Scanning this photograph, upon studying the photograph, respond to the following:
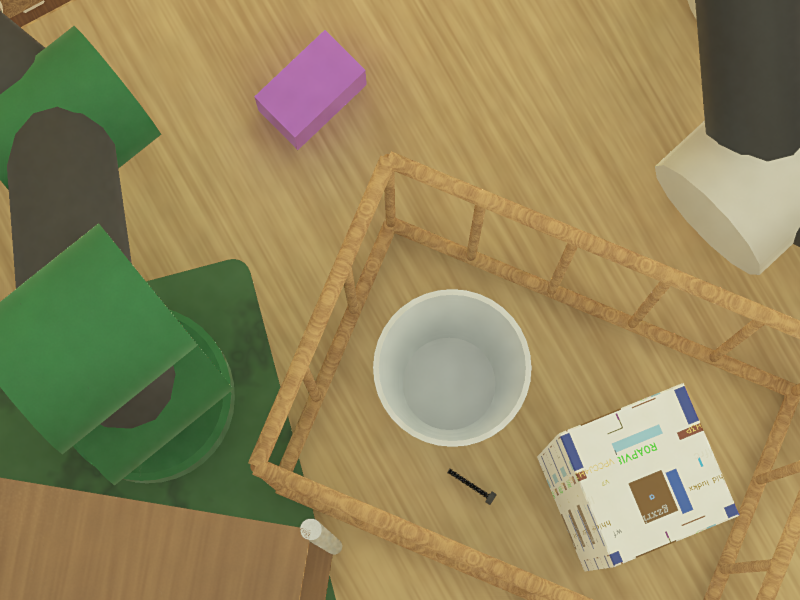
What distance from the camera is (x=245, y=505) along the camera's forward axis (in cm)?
127.5

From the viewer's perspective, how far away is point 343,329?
127.9 centimetres

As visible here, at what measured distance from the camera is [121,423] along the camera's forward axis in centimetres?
114.0

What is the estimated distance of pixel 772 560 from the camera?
1.074 metres

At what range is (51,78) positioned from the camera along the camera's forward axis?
1159 mm

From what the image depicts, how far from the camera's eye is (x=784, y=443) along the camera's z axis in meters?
1.282

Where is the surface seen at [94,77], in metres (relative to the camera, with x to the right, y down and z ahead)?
(-0.160, -0.117, 1.156)

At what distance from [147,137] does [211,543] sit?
0.299 meters

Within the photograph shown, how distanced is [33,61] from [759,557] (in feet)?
1.636

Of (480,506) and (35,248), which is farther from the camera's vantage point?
(480,506)

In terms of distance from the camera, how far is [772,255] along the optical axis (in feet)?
3.897

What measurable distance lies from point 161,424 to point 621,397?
0.923 ft

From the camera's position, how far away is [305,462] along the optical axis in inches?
50.43

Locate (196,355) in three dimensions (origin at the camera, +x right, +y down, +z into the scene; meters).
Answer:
(-0.107, 0.029, 1.161)

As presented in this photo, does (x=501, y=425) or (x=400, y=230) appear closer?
(x=501, y=425)

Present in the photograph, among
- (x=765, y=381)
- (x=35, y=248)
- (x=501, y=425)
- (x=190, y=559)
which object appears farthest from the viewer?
(x=765, y=381)

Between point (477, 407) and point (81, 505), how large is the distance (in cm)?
36.6
